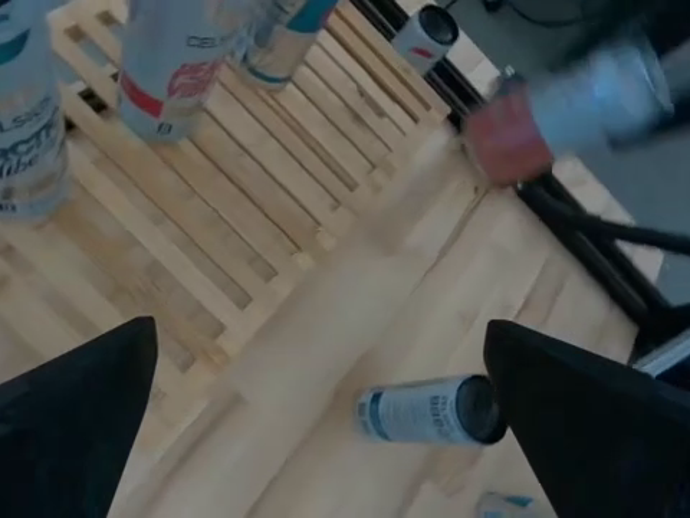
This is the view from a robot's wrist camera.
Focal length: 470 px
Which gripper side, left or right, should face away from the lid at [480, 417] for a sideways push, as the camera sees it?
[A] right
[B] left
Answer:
[B] left
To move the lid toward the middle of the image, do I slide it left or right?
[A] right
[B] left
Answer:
[B] left
